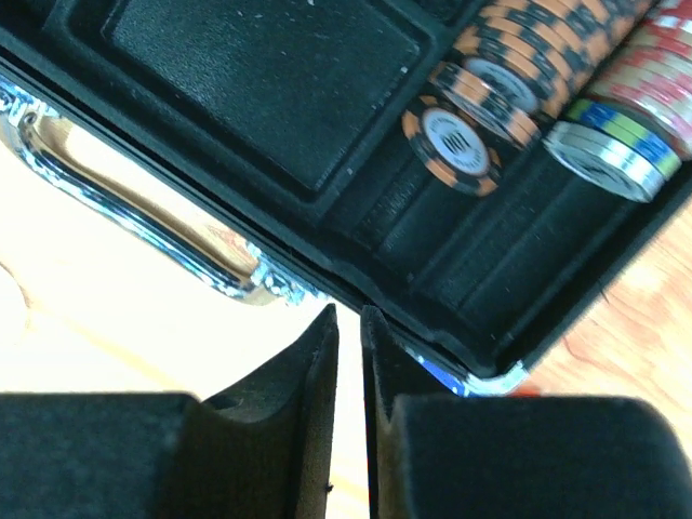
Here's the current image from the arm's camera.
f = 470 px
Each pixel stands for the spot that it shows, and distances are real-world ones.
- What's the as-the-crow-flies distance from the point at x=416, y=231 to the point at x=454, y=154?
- about 0.04 metres
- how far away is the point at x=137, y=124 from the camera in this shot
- about 0.14 metres
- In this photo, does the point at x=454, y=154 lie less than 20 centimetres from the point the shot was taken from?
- yes
